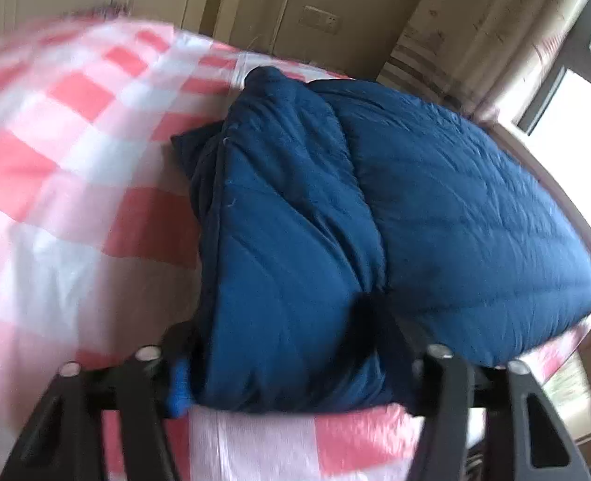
How far do you reckon the surface at (373, 407) is from the surface at (306, 171)? Report lengths in inches. A rough figure will do. Tell me briefly. -> Somewhere around 5 inches.
Depth to the surface at (420, 352), please. Report lengths in inches. A rough figure will do. Tell me briefly. -> The camera is 3 inches from the surface at (420, 352).
Find the distance between the surface at (306, 171) and the camera. Report lengths in inches. A rough figure will do. Tell me briefly. -> That's 5 inches.
